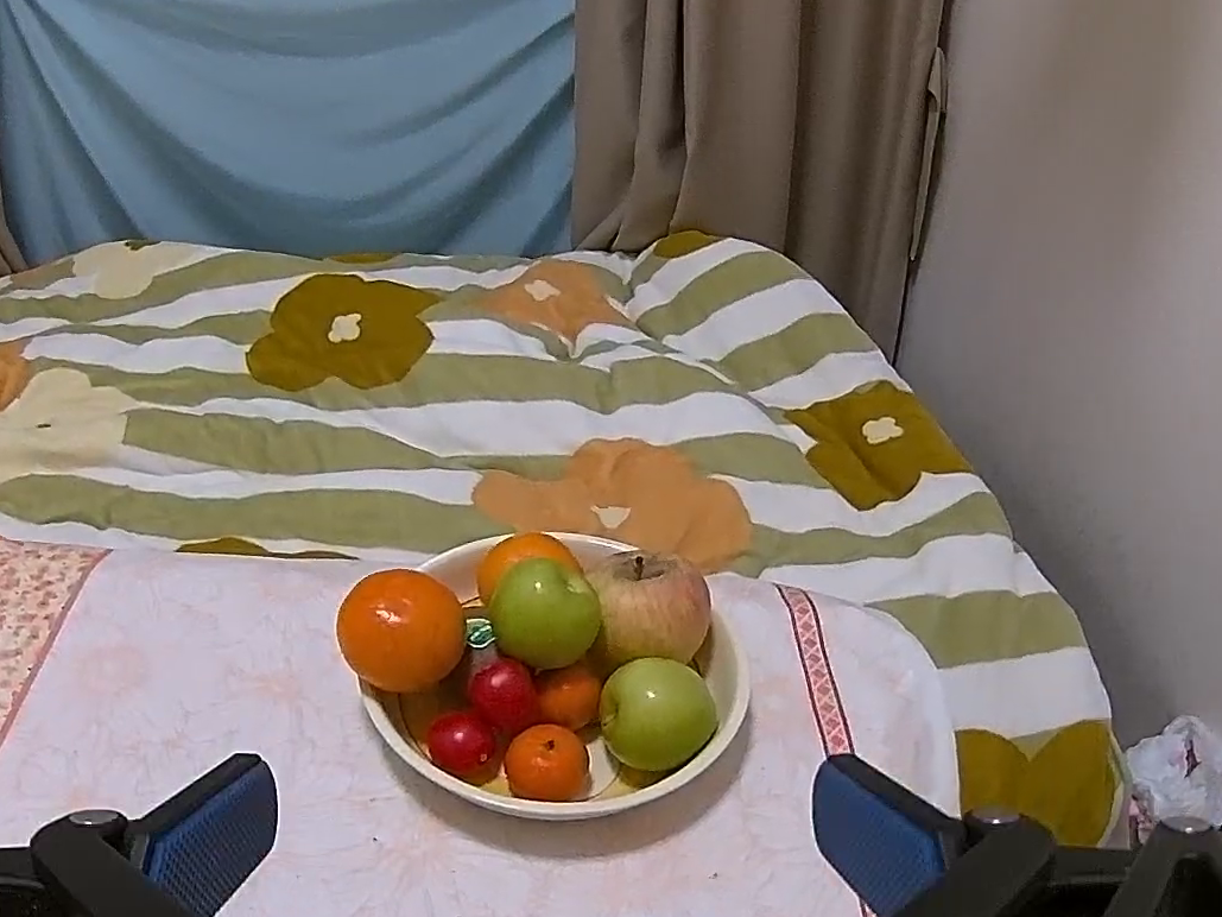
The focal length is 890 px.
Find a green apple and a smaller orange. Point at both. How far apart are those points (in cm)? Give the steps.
Green apple: at (653, 712), depth: about 40.4 cm
Smaller orange: at (548, 765), depth: about 39.7 cm
Difference in the image plane: about 5.4 cm
Depth difference = 40.4 - 39.7 = 0.7 cm
Straight-line distance = sqrt(difference in the image plane^2 + depth difference^2) = sqrt(5.4^2 + 0.7^2) = 5.4 cm
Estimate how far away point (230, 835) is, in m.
0.11
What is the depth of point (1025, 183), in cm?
107.2
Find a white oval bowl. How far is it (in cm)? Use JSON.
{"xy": [726, 674], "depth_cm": 45.8}
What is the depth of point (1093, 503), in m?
1.00
